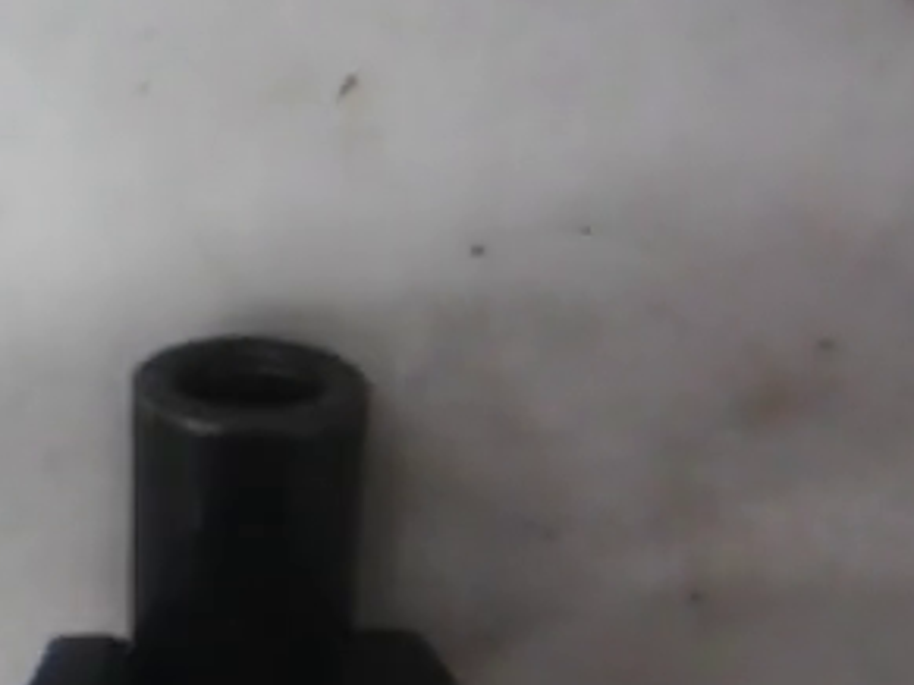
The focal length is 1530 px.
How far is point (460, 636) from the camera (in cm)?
13.1
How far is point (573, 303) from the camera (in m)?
0.12
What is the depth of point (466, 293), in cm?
12.3
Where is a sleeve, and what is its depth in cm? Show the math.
Location: (246, 466)
Edges: (133, 578), (356, 578)
Apparent size = 356 − 133 = 223 px
Physical size ≈ 1.7 cm
Distance from the camera = focal length × physical size ÷ apparent size = 1530 × 1.7 ÷ 223 = 11.7 cm
